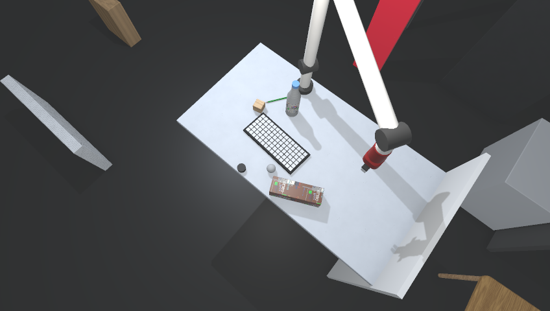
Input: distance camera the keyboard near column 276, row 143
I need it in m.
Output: I'd say 1.30 m.
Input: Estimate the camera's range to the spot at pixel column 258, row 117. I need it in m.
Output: It's 1.35 m away.
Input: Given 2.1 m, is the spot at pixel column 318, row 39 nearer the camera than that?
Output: yes
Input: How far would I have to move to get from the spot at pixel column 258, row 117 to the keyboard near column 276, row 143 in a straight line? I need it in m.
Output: About 0.16 m apart.
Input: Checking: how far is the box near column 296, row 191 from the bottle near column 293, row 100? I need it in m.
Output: Looks like 0.39 m.
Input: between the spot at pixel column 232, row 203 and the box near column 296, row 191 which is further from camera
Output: Probably the spot at pixel column 232, row 203.
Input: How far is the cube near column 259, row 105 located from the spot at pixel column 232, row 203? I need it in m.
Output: About 1.05 m.
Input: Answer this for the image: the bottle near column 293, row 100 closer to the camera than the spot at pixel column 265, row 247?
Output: yes
